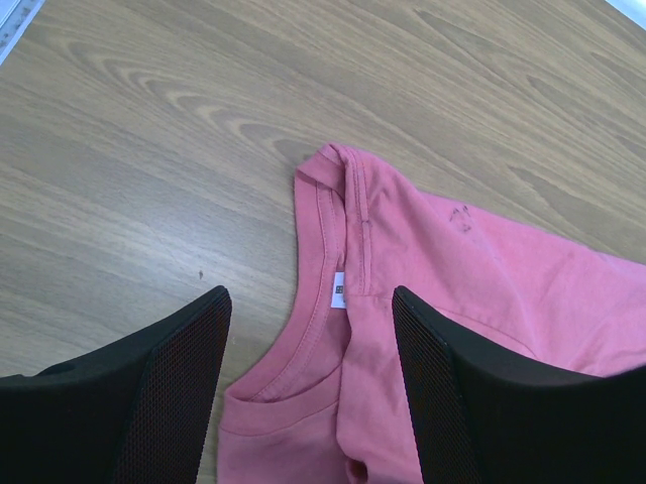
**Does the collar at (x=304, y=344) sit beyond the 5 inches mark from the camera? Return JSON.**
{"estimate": true}

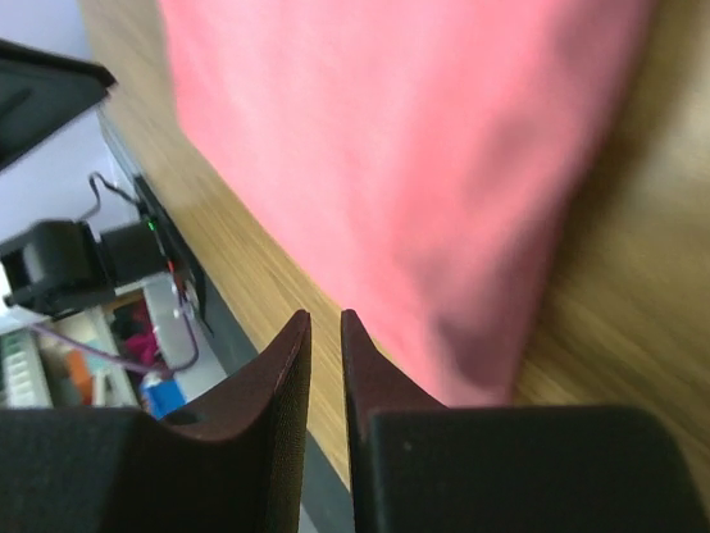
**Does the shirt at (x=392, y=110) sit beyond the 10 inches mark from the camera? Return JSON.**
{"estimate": false}

